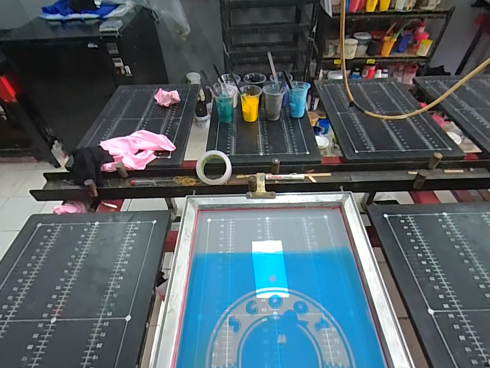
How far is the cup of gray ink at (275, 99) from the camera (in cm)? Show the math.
Edges: (273, 83), (276, 120)
True size ≈ 14.8 cm
Size in the image = √((276 − 273)² + (120 − 83)²) = 37 px
Focal length ≈ 270 px
Depth = focal length × true size / size in the image = 270 × 14.8 / 37 = 108.0 cm
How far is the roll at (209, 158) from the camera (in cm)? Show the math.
Edges: (195, 167), (231, 167)
True size ≈ 10.9 cm
Size in the image = 231 − 195 = 36 px
Depth = focal length × true size / size in the image = 270 × 10.9 / 36 = 81.8 cm
